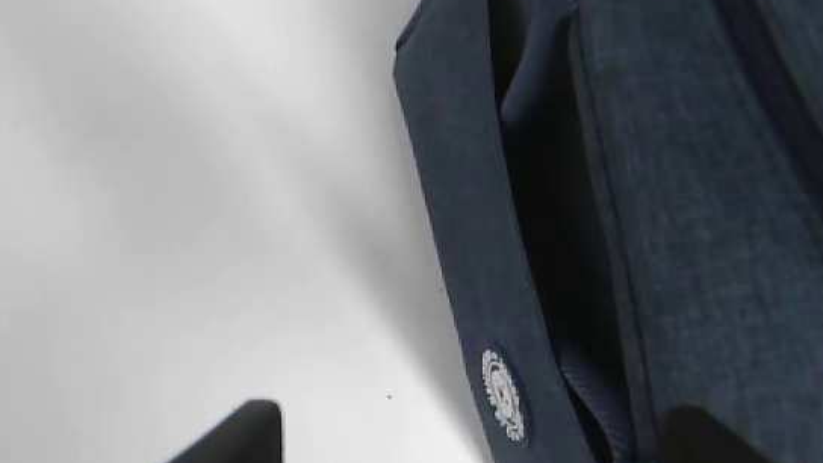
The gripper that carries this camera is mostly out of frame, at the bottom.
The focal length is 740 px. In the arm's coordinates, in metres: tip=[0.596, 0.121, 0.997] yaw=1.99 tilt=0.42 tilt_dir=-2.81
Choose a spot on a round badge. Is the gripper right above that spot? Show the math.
Round badge: at (506, 395)
Going straight down, the gripper lands at: (447, 346)
Error right in the image ≈ 0.015 m
Error up in the image ≈ -0.006 m
Image right, in the arm's axes = (cos(yaw), sin(yaw)) = (cos(1.99), sin(1.99)) = (-0.407, 0.913)
Image up, in the arm's axes = (-sin(yaw), cos(yaw)) = (-0.913, -0.407)
Move = error right × image right + error up × image up = 0.015 × (-0.407, 0.913) + (-0.006) × (-0.913, -0.407) = (-0.001, 0.016) m
Goal = tip + move = (0.596, 0.121) + (-0.001, 0.016) = (0.595, 0.137) m
Length of the move = √((-0.001)² + 0.016²) = 0.016 m
Lined up (within 0.02 m)? 0.016 < 0.02, so yes
